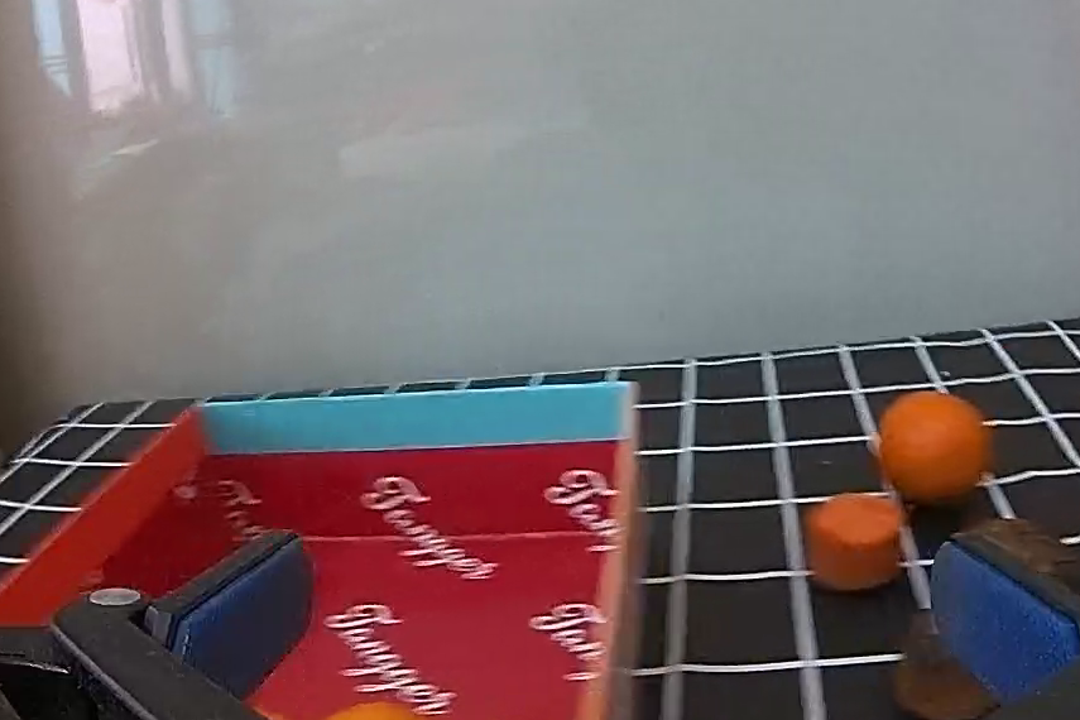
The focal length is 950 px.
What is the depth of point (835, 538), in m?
0.28
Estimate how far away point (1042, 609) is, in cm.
9.9
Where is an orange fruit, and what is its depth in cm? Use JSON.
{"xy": [931, 436], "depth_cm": 30.6}
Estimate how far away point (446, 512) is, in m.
0.33
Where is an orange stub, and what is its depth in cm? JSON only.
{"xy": [854, 533], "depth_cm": 27.7}
